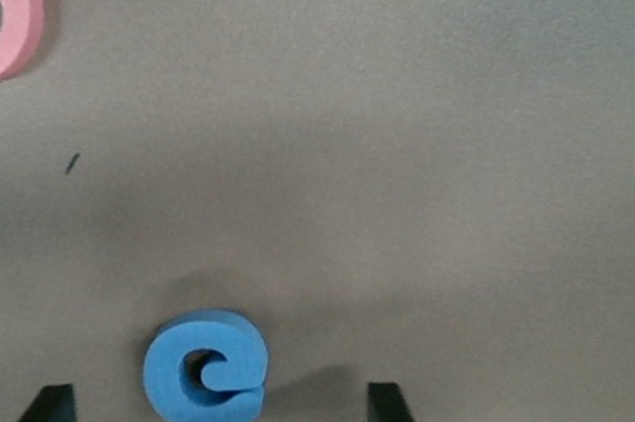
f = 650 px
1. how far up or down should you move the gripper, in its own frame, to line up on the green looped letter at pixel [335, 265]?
I can't find the green looped letter in this picture.
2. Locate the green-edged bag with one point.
This image doesn't seem to have a green-edged bag in it.
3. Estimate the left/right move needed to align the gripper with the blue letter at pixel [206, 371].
0.3 cm left or so.
